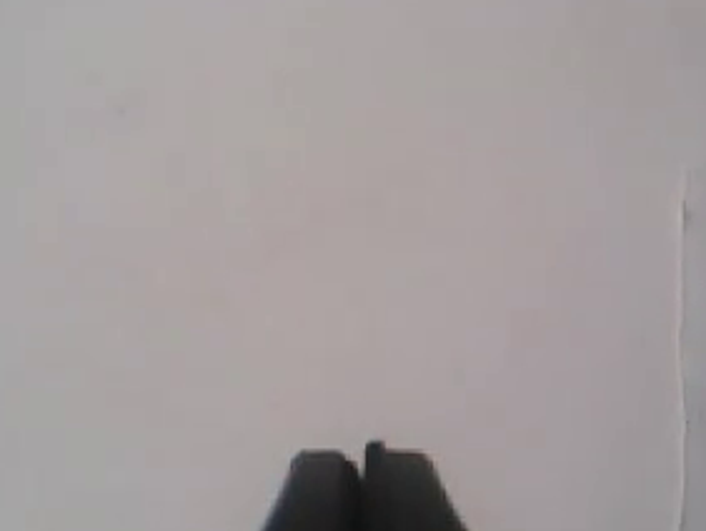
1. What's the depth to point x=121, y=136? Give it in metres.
0.332
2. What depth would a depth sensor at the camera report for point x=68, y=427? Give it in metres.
0.283
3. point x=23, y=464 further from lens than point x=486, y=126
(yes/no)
no
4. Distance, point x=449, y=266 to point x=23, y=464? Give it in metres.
0.110
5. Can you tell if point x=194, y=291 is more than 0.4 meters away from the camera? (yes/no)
no
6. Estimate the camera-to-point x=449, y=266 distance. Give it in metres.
0.305
